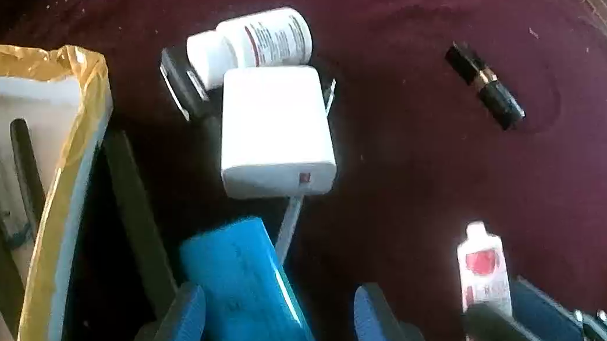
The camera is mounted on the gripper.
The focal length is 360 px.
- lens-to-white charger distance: 14 cm
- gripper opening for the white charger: 4 cm
